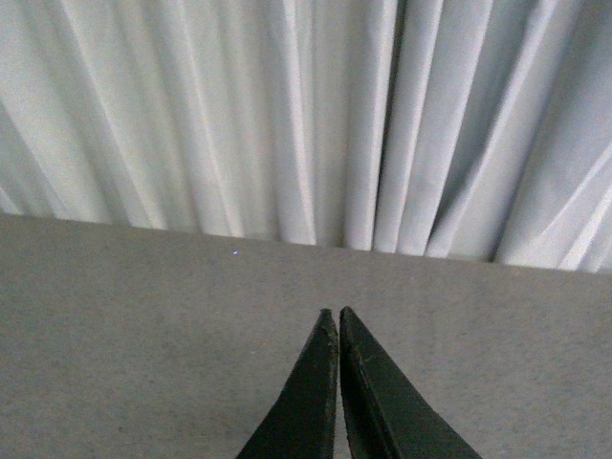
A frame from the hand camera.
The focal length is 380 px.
### How far does the camera sit from the surface at (283, 271)? A rough figure will do. Reply in plain English.
Along the camera's viewing axis, the surface at (283, 271) is 55 cm out.

### Check whether the distance from the camera to the surface at (50, 22) is below 100 cm. (yes/no)
Yes

### between the surface at (260, 123) and the surface at (545, 80) which is further from camera
Reply in plain English.
As for the surface at (260, 123) and the surface at (545, 80), the farther away is the surface at (260, 123).

